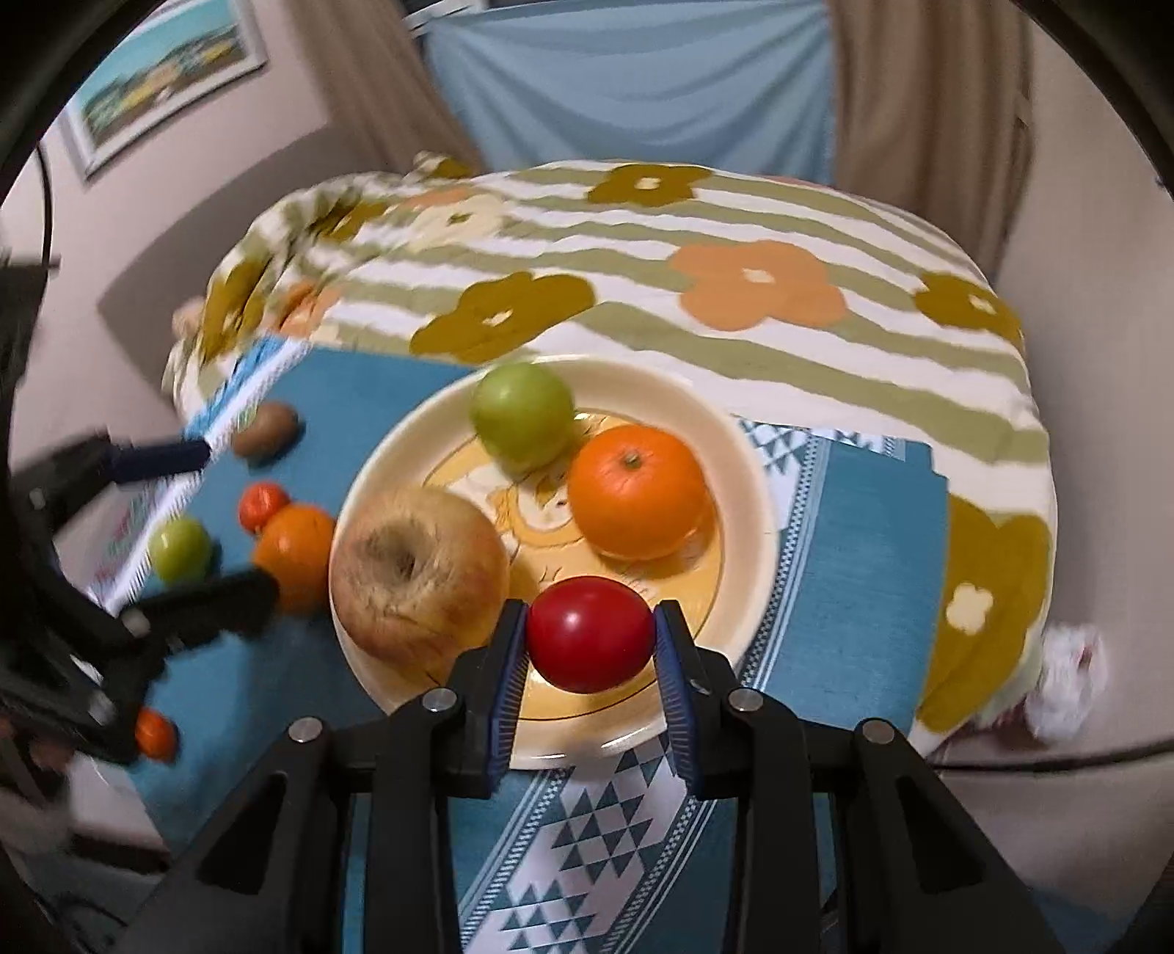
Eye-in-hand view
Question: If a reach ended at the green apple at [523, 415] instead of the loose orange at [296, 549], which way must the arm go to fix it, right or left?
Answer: left

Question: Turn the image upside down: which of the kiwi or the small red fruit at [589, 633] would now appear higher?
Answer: the small red fruit

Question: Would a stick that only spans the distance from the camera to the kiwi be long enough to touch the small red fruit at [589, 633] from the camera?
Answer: yes

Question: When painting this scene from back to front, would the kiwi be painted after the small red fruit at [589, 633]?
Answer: no

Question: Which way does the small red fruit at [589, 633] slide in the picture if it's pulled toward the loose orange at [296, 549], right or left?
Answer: left

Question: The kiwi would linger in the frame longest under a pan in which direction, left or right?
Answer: left

